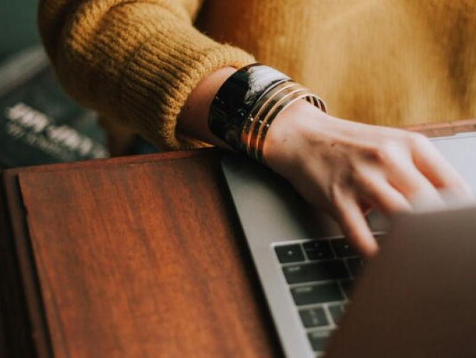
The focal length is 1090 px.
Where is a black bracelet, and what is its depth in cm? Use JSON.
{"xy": [239, 102], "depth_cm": 77.9}
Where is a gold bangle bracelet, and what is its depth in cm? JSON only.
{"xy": [261, 111], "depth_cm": 77.2}
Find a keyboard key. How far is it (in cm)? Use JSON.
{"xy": [315, 271], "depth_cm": 69.0}
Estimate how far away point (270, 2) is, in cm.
91.9
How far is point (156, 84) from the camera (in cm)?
79.8
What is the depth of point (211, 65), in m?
0.793
